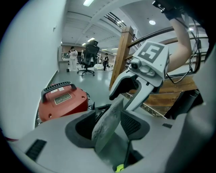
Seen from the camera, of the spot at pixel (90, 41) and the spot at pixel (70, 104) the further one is the spot at pixel (90, 41).
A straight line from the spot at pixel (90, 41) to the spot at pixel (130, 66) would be 178.8 centimeters long.
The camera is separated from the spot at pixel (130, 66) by 13.8 centimeters.
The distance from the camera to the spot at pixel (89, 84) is 120.3 centimeters.
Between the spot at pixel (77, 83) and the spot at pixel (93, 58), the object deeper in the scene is the spot at pixel (93, 58).
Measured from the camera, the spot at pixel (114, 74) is 93.7 centimeters away.
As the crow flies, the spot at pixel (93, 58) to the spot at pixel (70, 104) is 177.3 centimeters.
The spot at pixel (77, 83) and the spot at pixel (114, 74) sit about 89.6 centimeters from each other.
